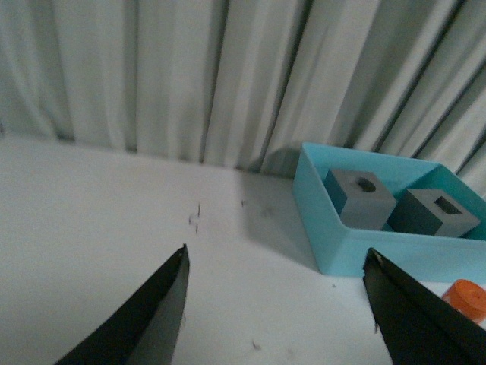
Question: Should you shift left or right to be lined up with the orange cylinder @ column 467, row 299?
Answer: right

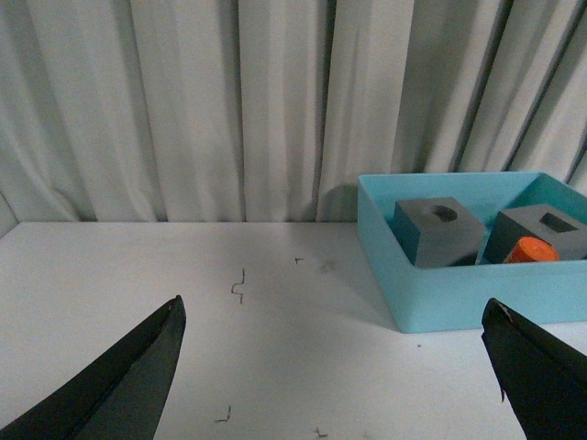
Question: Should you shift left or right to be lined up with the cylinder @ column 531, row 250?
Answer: right

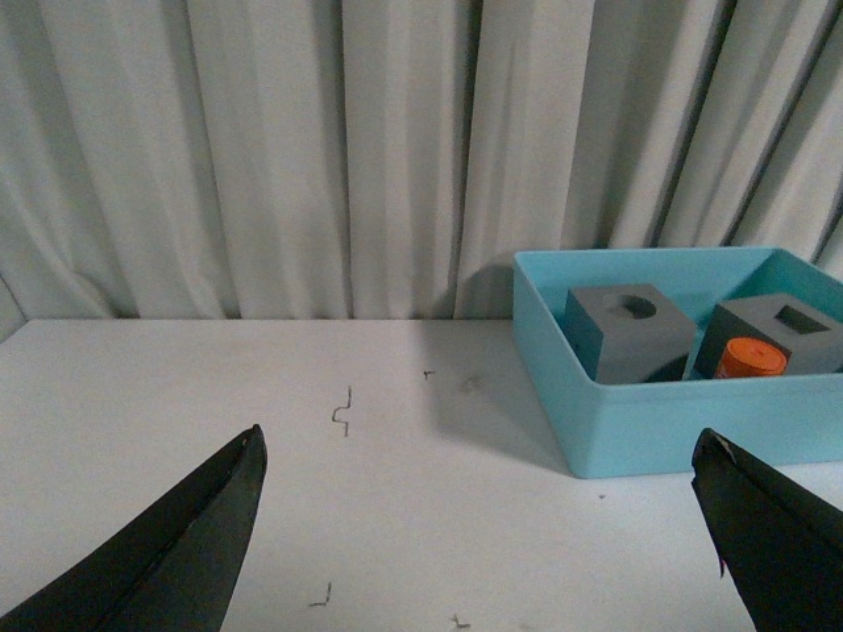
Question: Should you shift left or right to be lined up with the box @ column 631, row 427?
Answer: right

